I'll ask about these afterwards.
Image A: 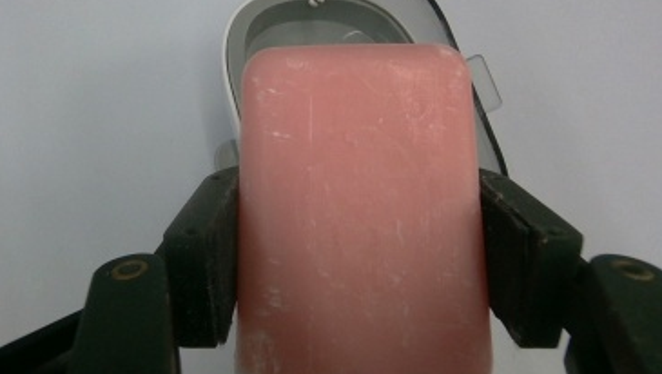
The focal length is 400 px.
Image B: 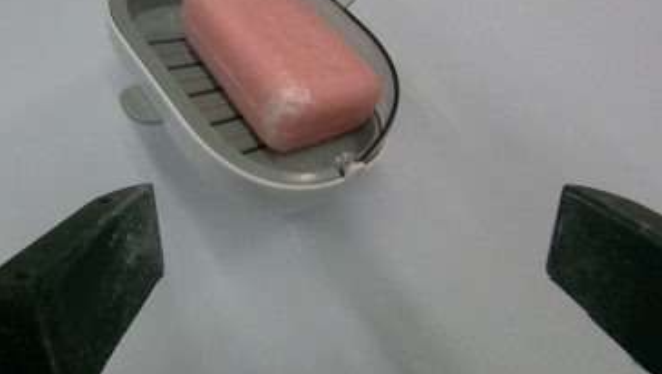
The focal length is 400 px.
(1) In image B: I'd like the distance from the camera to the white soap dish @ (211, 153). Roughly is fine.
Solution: 13cm
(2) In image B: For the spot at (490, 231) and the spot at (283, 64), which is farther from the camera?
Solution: the spot at (490, 231)
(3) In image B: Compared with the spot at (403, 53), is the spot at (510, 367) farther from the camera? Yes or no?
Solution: no
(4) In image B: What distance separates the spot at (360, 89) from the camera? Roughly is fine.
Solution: 15cm
